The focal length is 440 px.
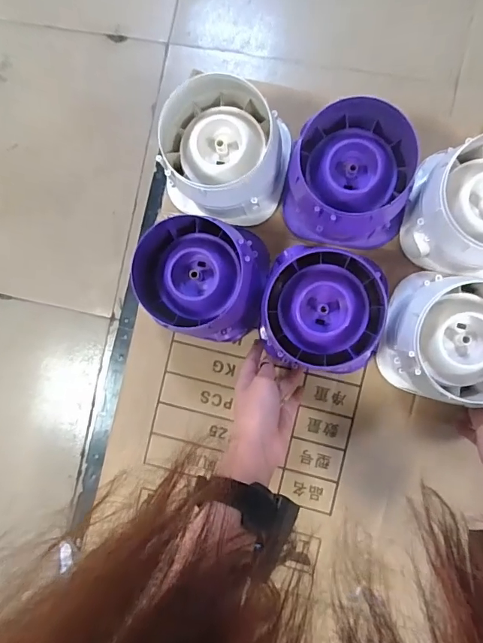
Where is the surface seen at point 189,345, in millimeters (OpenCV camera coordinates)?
(-63, 29, 538)

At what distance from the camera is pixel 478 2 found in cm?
74.2

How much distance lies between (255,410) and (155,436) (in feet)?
0.662

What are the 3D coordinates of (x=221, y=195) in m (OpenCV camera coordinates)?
(-0.021, -0.130, 0.456)

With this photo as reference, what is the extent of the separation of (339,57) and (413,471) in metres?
0.703

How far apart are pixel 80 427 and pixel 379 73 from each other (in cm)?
83.0

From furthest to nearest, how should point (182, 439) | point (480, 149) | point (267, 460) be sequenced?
1. point (182, 439)
2. point (480, 149)
3. point (267, 460)

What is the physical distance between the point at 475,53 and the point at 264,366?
0.679 metres

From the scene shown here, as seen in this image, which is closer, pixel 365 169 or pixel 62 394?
pixel 365 169

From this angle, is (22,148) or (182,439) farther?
(22,148)

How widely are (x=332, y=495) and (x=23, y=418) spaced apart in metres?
0.608

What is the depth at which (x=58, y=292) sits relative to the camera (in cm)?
80.6

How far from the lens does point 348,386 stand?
513 mm

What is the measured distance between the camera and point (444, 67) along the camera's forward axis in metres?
0.748

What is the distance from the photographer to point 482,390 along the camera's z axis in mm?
455

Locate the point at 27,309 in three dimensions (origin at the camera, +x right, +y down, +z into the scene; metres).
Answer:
(-0.392, -0.022, 0.817)

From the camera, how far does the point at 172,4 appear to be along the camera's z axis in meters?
0.804

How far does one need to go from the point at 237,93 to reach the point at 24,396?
0.658m

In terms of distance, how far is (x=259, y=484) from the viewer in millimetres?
357

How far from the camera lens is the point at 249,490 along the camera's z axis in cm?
34.9

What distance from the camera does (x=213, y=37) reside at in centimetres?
79.6

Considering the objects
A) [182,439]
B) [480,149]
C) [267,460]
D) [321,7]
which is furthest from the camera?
[321,7]

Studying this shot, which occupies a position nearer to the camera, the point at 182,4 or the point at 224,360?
the point at 224,360
